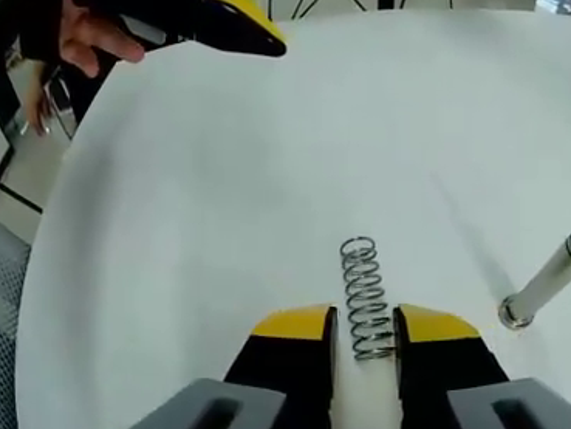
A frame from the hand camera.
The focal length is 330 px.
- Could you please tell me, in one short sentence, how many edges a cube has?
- A cube has twelve edges.
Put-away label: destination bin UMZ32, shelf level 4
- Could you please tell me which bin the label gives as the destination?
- Bin UMZ32
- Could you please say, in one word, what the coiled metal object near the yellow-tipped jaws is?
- Spring
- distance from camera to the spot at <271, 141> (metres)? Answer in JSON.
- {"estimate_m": 0.210}
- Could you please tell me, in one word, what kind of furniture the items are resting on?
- Table
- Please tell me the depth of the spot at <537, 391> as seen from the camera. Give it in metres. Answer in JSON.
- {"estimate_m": 0.048}
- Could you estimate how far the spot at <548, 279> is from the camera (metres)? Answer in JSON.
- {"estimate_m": 0.083}
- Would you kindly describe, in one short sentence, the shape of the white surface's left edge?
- The left edge is a smooth, rounded curve.
